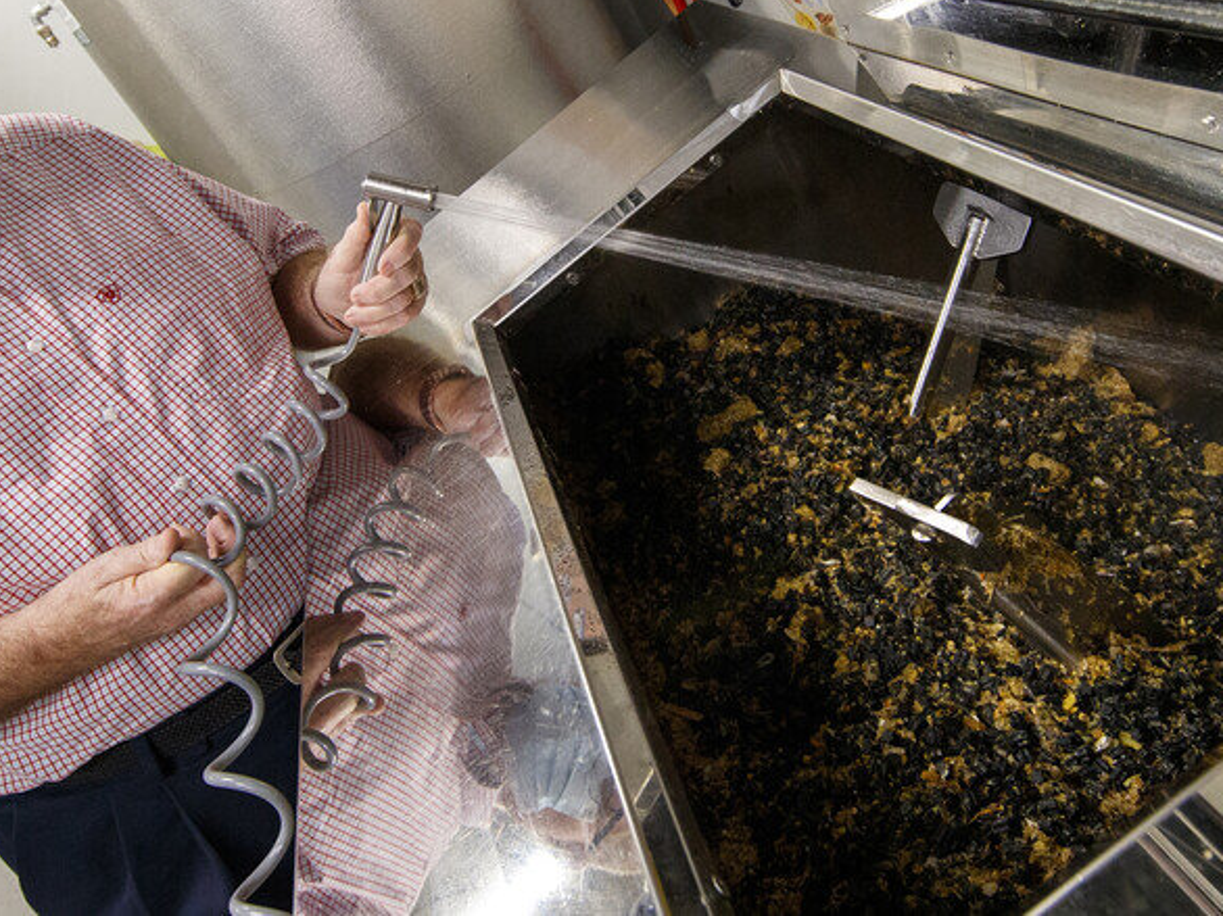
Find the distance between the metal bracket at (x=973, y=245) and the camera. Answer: about 1.06 m
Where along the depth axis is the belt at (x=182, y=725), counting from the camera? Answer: about 1.23 m
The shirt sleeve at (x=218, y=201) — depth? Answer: about 1.37 m
